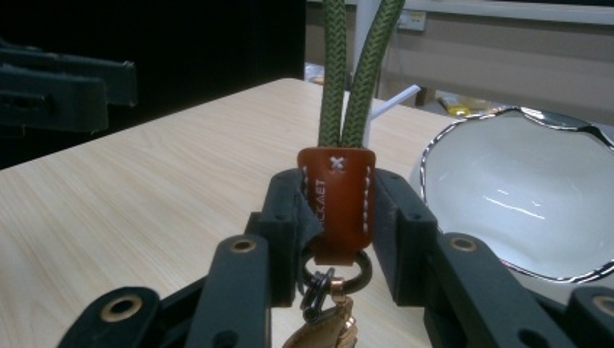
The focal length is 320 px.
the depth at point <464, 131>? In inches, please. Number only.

9.1

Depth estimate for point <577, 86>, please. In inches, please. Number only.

50.2

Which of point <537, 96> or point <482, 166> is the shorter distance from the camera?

point <482, 166>

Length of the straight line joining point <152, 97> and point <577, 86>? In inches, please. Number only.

64.0

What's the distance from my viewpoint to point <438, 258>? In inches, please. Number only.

2.7

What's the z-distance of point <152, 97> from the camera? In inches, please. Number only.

39.7

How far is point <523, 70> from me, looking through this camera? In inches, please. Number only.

53.4

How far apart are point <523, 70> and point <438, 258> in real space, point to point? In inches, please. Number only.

64.8

